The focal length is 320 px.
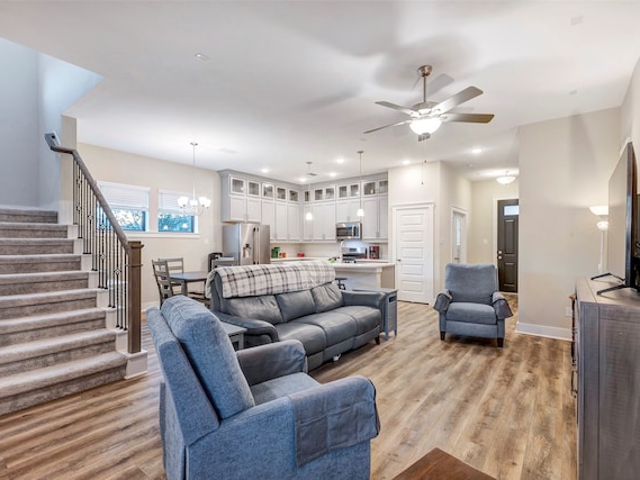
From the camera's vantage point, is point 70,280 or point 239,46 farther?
point 70,280

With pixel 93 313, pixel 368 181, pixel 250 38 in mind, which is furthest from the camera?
pixel 368 181

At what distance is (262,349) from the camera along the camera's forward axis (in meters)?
1.97

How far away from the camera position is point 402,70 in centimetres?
312

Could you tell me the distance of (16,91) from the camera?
4368 millimetres

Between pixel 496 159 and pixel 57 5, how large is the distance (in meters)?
6.85

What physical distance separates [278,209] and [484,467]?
274 inches

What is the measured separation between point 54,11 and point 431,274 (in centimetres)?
649

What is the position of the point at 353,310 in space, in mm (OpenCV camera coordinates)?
(395, 839, 3840)

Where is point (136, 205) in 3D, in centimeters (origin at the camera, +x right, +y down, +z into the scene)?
(-334, -63, 577)

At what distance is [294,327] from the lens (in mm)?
3113

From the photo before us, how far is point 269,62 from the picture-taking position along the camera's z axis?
116 inches

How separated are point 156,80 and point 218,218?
4105 millimetres

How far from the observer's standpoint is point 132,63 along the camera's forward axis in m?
2.96

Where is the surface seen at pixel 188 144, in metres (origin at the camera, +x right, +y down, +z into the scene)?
(-2.18, -1.58, 5.28)

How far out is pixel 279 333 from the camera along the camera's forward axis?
116 inches

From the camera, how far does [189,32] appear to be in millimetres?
2530

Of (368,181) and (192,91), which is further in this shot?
(368,181)

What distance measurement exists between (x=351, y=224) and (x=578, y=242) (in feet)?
14.8

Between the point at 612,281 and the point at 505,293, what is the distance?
20.1 feet

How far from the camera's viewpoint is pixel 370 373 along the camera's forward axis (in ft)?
10.5

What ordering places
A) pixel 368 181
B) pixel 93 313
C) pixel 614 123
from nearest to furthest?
pixel 93 313 < pixel 614 123 < pixel 368 181

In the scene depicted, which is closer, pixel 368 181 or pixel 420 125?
pixel 420 125
